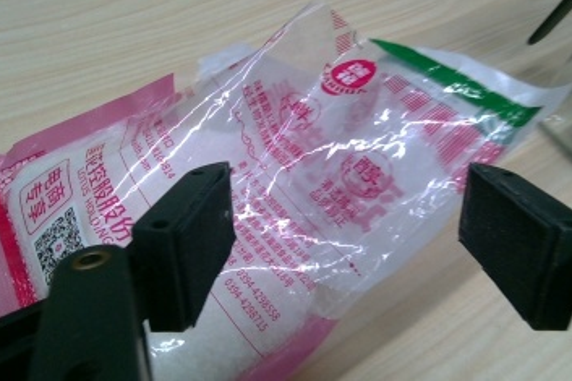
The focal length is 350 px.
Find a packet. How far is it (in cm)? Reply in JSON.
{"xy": [347, 120], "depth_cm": 14.9}
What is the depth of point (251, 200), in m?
0.136
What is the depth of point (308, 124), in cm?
15.2
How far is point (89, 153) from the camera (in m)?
0.136
